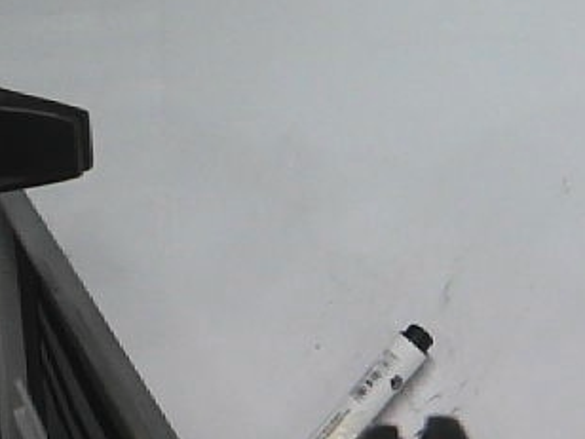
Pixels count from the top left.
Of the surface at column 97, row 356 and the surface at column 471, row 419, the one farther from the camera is the surface at column 97, row 356.
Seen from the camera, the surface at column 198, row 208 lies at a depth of fifty-six centimetres.
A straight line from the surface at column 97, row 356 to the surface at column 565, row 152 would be twenty-nine centimetres long.
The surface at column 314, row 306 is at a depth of forty-six centimetres.
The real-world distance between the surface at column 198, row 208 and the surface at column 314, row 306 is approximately thirteen centimetres.
